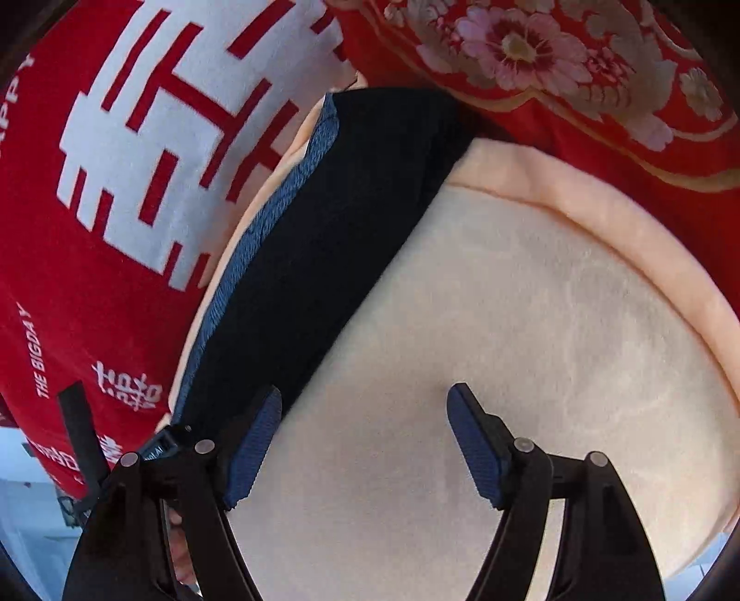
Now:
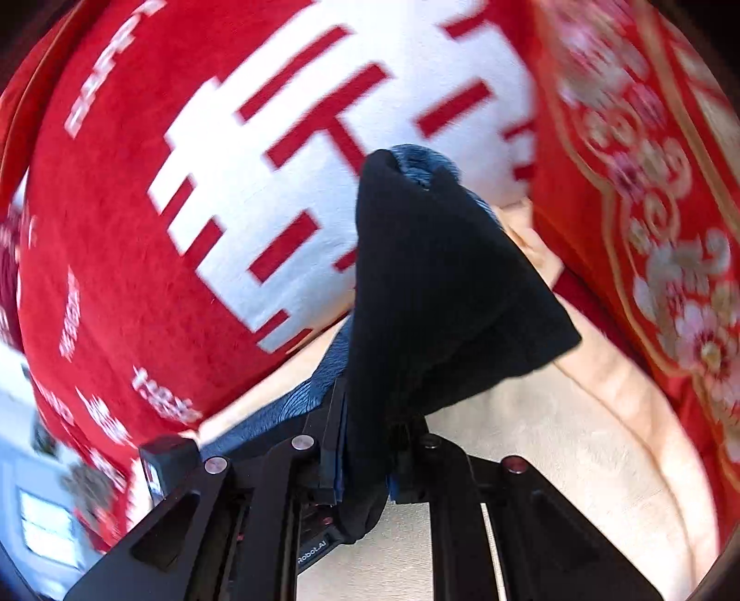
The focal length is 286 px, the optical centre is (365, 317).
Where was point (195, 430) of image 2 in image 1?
[168, 412]
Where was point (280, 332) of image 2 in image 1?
[180, 264]
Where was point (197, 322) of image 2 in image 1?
[118, 286]
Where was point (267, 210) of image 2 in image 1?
[138, 163]
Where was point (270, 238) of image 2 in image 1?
[146, 184]
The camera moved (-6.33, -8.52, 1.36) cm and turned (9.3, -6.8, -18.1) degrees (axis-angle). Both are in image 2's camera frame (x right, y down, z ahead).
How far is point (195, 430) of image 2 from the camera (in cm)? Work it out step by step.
Match in image 1: (168, 412)
Lens distortion: too large to triangulate
Estimated depth ~ 43.3 cm
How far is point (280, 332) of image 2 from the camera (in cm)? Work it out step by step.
Match in image 1: (180, 264)
Lens distortion: too large to triangulate
Estimated depth ~ 29.6 cm
